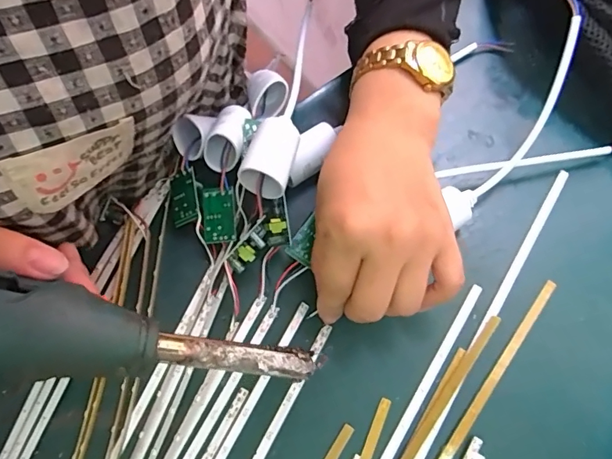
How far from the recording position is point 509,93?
1.148 feet

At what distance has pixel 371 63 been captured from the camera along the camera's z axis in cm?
27.0

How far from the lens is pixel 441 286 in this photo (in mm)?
247

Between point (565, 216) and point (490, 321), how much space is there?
10.0cm

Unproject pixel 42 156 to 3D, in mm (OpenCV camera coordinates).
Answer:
(-115, -31, 201)

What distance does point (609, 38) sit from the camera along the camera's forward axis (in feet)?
1.002

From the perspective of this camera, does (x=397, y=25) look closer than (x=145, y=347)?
No

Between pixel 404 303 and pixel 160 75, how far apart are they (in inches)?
6.51

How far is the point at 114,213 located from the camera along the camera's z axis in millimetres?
314

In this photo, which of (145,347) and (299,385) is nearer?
(145,347)

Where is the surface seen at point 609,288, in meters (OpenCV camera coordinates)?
(0.205, 0.040, 0.295)

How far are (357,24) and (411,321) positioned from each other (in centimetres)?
19.3

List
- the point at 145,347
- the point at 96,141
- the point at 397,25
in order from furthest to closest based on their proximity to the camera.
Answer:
the point at 397,25
the point at 96,141
the point at 145,347

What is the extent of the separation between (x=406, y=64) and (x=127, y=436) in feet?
0.890

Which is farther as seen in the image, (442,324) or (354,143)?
(442,324)

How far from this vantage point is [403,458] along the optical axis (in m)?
0.250

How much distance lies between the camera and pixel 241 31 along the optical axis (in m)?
0.287

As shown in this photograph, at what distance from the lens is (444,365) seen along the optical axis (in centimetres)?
27.2

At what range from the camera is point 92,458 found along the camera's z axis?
260 mm

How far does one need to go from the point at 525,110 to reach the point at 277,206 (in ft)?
0.676

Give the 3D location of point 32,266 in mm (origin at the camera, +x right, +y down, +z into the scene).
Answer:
(-129, 18, 211)

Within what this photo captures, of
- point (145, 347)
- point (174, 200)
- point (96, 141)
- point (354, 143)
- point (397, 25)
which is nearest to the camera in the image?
point (145, 347)

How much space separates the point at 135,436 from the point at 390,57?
0.883 feet
